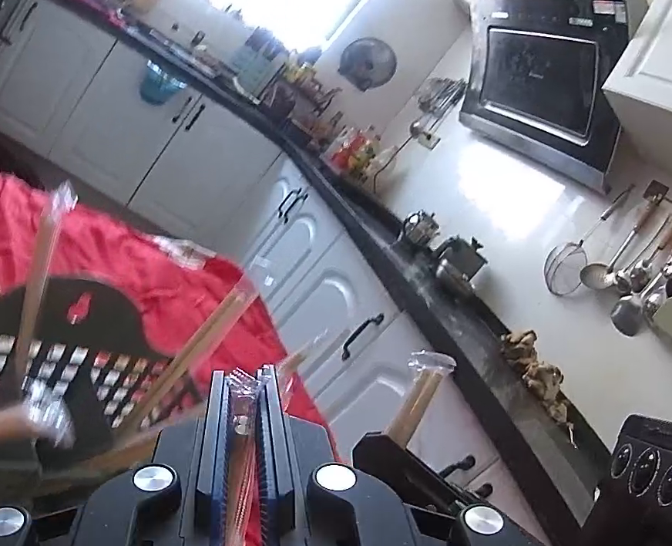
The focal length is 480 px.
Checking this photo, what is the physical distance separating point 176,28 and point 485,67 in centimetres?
146.0

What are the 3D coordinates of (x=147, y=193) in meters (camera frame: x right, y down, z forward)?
(-0.779, -0.336, 1.860)

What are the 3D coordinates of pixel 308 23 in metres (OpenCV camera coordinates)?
(-0.092, -1.320, 2.288)

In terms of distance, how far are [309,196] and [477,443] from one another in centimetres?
106.7

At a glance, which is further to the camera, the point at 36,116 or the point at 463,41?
the point at 463,41

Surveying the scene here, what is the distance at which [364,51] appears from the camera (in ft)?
7.66

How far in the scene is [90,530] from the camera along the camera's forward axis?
0.06 meters

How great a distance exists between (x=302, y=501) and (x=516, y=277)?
1.50m

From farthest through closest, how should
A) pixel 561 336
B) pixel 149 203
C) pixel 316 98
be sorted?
pixel 316 98, pixel 149 203, pixel 561 336

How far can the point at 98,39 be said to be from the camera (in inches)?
58.69

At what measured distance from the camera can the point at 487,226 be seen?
166.1cm

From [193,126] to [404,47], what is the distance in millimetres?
1319

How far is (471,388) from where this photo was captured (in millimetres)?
702

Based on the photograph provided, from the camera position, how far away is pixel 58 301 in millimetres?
200

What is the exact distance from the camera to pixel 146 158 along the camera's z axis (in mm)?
1782

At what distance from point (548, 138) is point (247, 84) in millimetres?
1474

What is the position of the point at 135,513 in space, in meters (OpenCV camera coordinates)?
(-0.030, 0.038, 0.062)

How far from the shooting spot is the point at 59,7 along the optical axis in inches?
54.19

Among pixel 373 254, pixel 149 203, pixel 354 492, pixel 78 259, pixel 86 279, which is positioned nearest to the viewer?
pixel 354 492

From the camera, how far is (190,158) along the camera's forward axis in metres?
1.83

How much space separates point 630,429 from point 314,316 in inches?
38.68

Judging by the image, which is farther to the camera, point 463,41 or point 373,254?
point 463,41

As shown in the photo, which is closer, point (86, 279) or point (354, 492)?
point (354, 492)
